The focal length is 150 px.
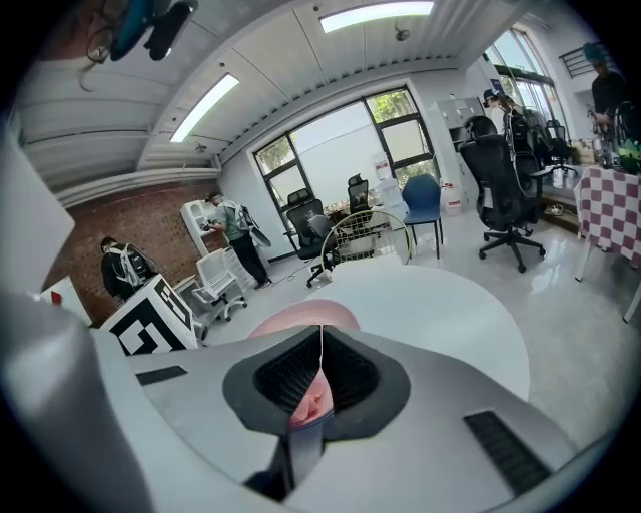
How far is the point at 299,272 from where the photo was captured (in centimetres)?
240.6

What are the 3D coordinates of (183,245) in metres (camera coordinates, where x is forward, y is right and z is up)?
(2.181, -2.508, 0.079)

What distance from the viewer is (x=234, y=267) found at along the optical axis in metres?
2.388

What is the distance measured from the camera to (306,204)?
203.0 centimetres

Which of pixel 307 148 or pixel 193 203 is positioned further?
pixel 307 148

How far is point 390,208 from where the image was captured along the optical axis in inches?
91.74

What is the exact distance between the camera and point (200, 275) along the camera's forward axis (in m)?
1.547

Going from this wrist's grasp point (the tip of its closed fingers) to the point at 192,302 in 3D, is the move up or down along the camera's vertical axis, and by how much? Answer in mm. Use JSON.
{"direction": "down", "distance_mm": 725}

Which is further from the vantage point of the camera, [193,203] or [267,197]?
[267,197]

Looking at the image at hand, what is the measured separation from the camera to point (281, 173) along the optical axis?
3093 mm

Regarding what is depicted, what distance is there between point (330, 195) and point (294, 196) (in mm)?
1183

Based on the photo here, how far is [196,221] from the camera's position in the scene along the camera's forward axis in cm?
224.8

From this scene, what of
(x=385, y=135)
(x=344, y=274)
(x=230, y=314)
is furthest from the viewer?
(x=385, y=135)

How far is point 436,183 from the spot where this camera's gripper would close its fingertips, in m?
1.852

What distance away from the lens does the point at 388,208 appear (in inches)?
92.30

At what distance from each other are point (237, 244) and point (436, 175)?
12.329ft

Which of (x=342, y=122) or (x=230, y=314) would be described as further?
(x=342, y=122)

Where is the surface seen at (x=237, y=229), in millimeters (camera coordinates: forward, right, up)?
(2114, -1280, 310)

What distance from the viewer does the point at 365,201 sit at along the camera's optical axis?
7.775 ft

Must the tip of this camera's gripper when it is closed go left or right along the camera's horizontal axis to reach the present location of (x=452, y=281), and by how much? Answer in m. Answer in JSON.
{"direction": "right", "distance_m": 0.279}

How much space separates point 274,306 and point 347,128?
10.724 ft

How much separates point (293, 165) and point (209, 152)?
1.892 m

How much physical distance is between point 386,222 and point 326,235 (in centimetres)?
170.1

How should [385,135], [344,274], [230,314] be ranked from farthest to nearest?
1. [385,135]
2. [230,314]
3. [344,274]

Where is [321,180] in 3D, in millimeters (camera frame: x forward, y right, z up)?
(2948, -26, 1428)

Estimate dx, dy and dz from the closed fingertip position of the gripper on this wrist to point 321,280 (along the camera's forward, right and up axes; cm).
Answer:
(180.7, -0.9, -32.8)

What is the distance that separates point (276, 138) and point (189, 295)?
11.028ft
